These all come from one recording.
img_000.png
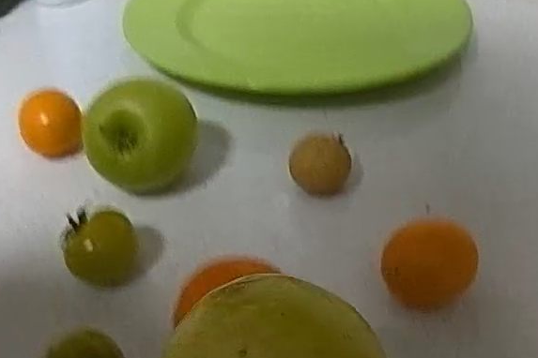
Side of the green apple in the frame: left.
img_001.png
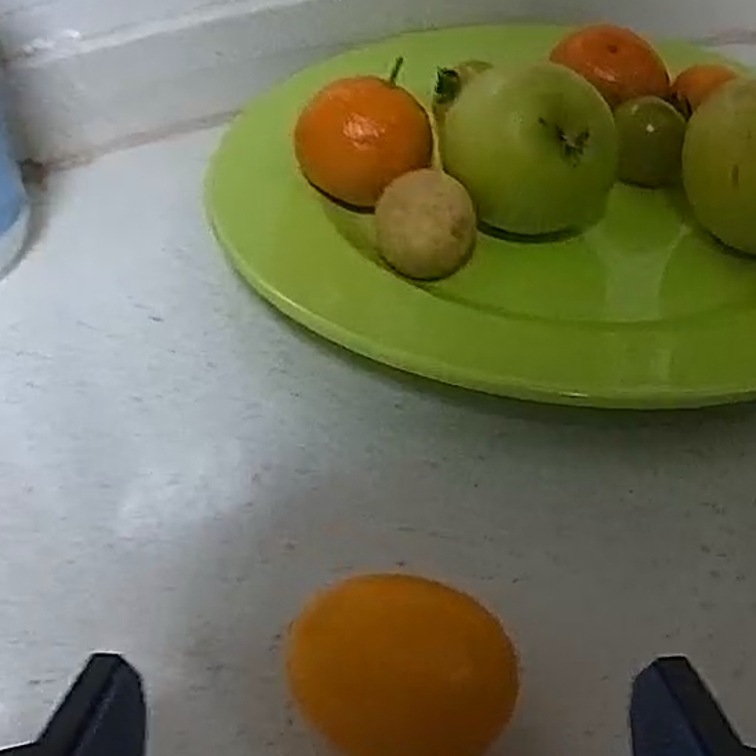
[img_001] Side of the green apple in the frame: right.
